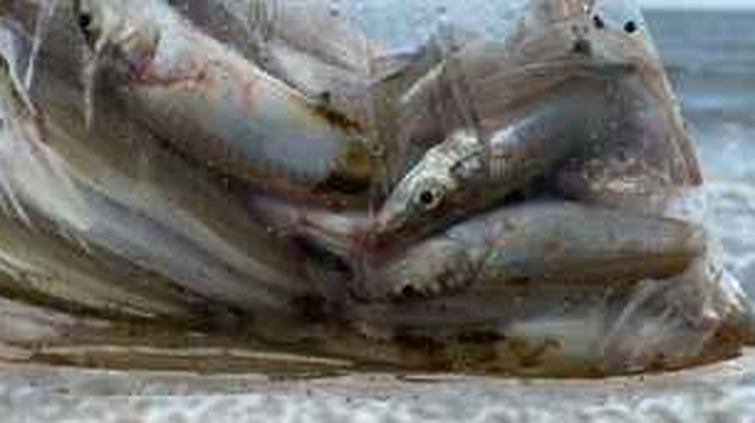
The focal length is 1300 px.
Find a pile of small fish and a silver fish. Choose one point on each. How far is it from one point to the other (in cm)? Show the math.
Pile of small fish: pixel (313, 174), depth ≈ 41.4 cm
Silver fish: pixel (540, 253), depth ≈ 41.5 cm
Offset across the image ≈ 7.7 cm
Depth offset = 41.5 - 41.4 = 0.1 cm
Total distance = sqrt(offset across the image^2 + depth offset^2) = sqrt(7.7^2 + 0.1^2) = 7.7 cm
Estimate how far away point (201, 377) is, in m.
0.435
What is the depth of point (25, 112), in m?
0.441
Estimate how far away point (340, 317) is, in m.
0.422
